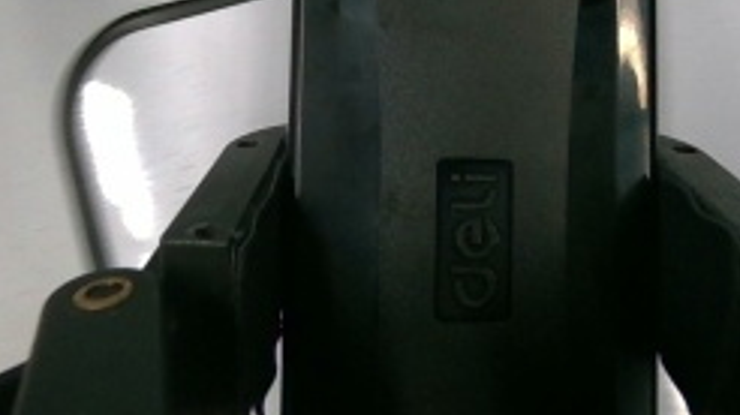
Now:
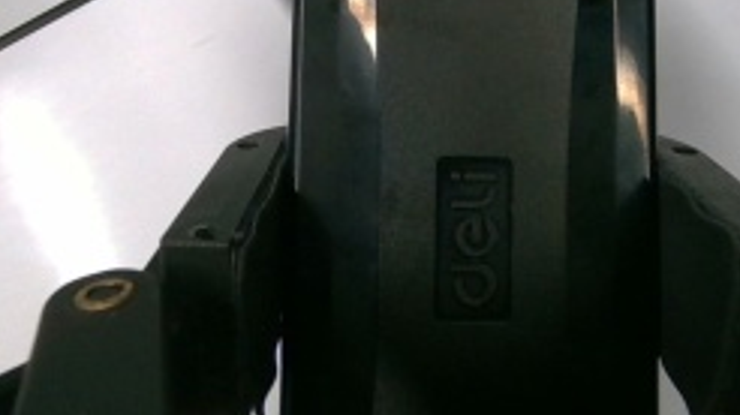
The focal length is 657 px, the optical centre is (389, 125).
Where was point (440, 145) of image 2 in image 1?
moved
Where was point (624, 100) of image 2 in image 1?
moved
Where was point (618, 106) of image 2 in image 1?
moved
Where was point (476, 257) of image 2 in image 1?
moved
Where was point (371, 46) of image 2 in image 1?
moved
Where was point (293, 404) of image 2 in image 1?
on the gripper
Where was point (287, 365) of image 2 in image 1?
on the gripper
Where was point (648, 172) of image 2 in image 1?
on the gripper
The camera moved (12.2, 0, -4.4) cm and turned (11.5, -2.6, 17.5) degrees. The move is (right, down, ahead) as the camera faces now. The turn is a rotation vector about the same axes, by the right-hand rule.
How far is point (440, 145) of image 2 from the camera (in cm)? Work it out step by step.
Same point in image 1: it moved, so can't triangulate
Depth ~ 7.6 cm
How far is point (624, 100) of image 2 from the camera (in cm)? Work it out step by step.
Same point in image 1: it moved, so can't triangulate
Depth ~ 7.7 cm
